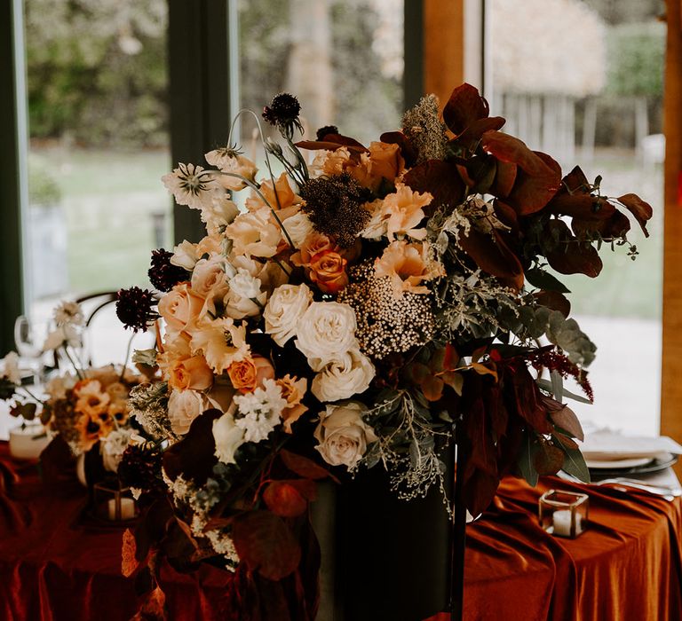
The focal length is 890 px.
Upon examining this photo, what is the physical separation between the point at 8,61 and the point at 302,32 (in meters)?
1.37

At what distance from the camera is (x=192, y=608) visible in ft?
4.47

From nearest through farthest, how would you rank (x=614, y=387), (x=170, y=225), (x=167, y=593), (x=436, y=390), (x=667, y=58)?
(x=436, y=390) → (x=167, y=593) → (x=667, y=58) → (x=614, y=387) → (x=170, y=225)

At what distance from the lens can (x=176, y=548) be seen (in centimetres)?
107

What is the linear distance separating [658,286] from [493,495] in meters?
2.07

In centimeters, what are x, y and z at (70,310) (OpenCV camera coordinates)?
(-56, 0, 183)

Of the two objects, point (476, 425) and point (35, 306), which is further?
point (35, 306)

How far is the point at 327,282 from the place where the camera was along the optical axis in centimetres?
107

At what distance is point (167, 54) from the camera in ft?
11.6

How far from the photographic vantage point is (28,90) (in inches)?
154

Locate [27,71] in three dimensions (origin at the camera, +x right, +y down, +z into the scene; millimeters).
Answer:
(-1384, -1058, 3922)

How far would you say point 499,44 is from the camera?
3096 mm

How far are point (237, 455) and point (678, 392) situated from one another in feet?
6.90

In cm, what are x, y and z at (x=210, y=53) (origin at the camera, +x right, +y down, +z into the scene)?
(-51, -100, 345)

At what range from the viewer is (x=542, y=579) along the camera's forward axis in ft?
4.57

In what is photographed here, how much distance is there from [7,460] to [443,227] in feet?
4.18

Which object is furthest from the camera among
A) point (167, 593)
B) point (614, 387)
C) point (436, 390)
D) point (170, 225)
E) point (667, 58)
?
point (170, 225)

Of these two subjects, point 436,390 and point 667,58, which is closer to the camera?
point 436,390

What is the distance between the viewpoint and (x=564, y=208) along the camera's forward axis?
1.10m

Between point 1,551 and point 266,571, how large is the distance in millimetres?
733

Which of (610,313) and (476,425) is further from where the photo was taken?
(610,313)

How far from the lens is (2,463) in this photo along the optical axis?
6.15 ft

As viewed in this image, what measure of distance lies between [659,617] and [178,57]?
2701 mm
